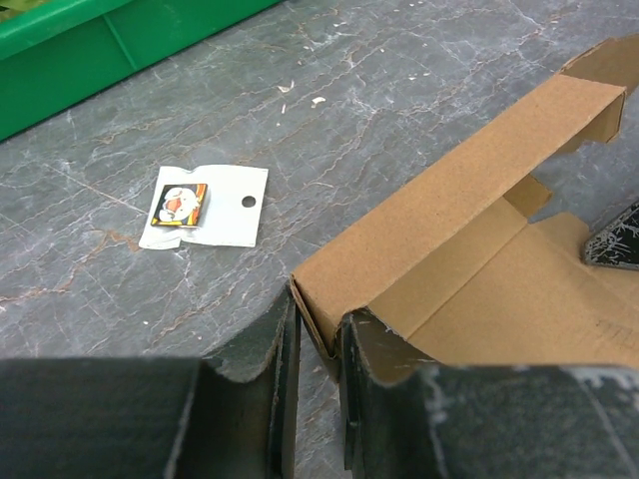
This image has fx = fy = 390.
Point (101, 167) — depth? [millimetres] Point (101, 167) sits about 236 mm away.
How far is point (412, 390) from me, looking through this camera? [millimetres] Close to 40 mm.
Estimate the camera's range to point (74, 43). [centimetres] Depth: 22.4 cm.
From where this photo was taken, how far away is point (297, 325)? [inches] The camera is 4.3 in from point (297, 325).
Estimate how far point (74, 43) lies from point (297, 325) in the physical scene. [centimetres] About 22.5 cm apart.
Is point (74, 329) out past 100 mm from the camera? Yes.
